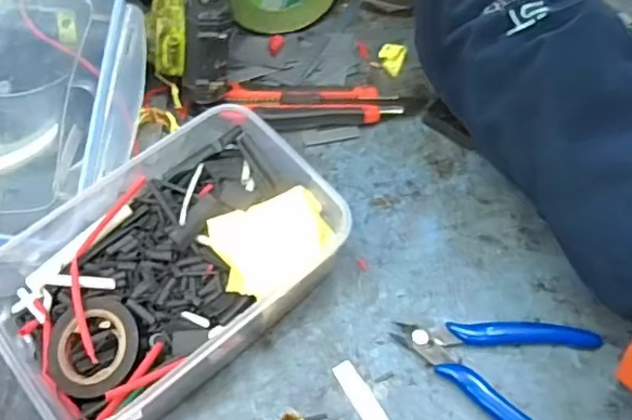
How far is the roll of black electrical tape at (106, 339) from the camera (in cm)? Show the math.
Edge pixels: (92, 295), (92, 400)
Physical size ≈ 6.1 cm
Apparent size = 400 − 295 = 105 px
Focal length ≈ 640 px
Depth = focal length × physical size ÷ apparent size = 640 × 6.1 ÷ 105 = 37.2 cm
